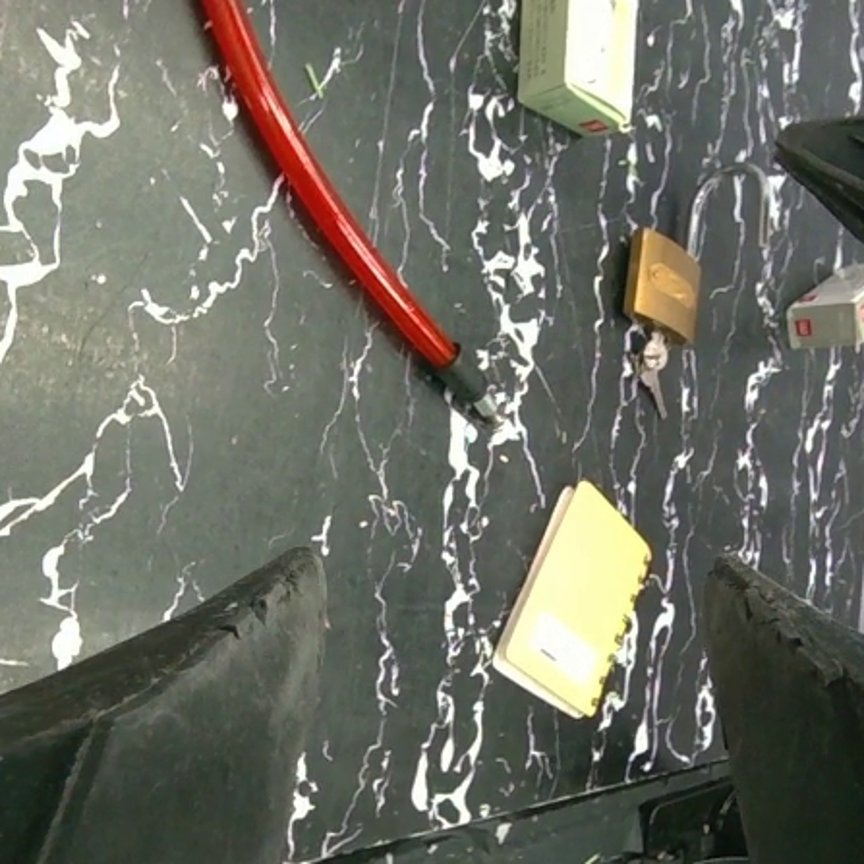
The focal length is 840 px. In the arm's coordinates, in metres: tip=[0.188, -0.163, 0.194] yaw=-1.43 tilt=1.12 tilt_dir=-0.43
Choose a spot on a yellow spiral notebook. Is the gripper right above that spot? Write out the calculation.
Yellow spiral notebook: pixel (576, 600)
Where the gripper would land: (94, 519)
Error right in the picture ~ 0.240 m
Error up in the picture ~ -0.054 m
Picture right, in the arm's axes = (cos(yaw), sin(yaw)) = (cos(-1.43), sin(-1.43)) = (0.140, -0.990)
Picture up, in the arm's axes = (-sin(yaw), cos(yaw)) = (0.990, 0.140)
Move = error right * picture right + error up * picture up = 0.240 * (0.140, -0.990) + (-0.054) * (0.990, 0.140) = (-0.020, -0.245) m
New position = tip + move = (0.188, -0.163) + (-0.020, -0.245) = (0.168, -0.408) m
Distance to move = sqrt((-0.020)**2 + (-0.245)**2) = 0.246 m
Lined up (within 0.02 m)? 0.246 >= 0.02, so no
